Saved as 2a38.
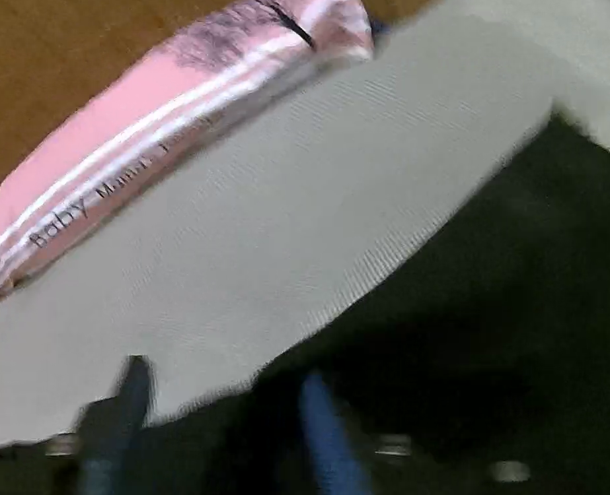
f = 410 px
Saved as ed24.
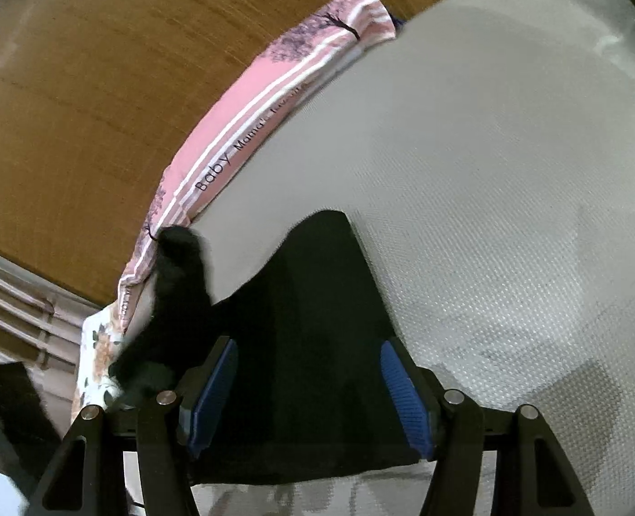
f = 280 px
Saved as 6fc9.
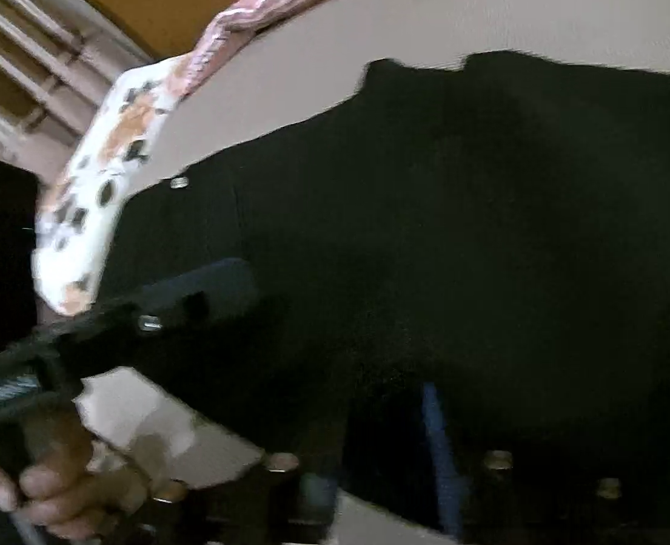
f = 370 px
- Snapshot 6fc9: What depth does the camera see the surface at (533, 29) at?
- Around 183 millimetres
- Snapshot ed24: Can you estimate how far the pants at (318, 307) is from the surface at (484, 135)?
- Around 193 millimetres
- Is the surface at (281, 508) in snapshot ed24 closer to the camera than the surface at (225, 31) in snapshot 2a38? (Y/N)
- Y
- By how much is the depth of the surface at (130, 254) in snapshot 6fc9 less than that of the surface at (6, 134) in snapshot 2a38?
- 194 millimetres
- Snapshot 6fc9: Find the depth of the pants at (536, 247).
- Around 123 millimetres
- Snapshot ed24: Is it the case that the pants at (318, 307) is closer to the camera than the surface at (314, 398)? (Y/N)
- N
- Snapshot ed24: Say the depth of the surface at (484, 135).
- Around 180 millimetres
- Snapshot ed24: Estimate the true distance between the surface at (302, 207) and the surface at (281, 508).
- Around 300 millimetres
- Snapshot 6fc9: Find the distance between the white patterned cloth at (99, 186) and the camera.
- Around 615 millimetres
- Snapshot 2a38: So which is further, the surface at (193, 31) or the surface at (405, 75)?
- The surface at (193, 31)
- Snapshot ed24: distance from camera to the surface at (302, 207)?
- Around 305 millimetres
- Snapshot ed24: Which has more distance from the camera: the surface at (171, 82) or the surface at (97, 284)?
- The surface at (97, 284)
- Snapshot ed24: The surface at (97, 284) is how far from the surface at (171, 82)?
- Around 975 millimetres
